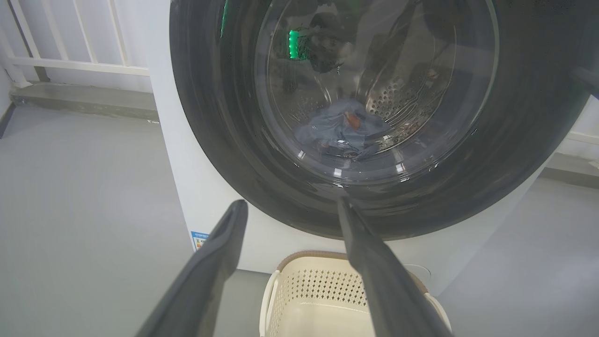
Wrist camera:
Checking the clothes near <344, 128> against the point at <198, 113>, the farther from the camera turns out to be the clothes near <344, 128>.
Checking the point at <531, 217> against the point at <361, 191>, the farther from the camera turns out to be the point at <531, 217>.
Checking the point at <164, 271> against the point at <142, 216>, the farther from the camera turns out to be the point at <142, 216>.
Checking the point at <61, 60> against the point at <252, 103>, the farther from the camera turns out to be the point at <61, 60>.
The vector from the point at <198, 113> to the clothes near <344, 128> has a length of 9.3 in.
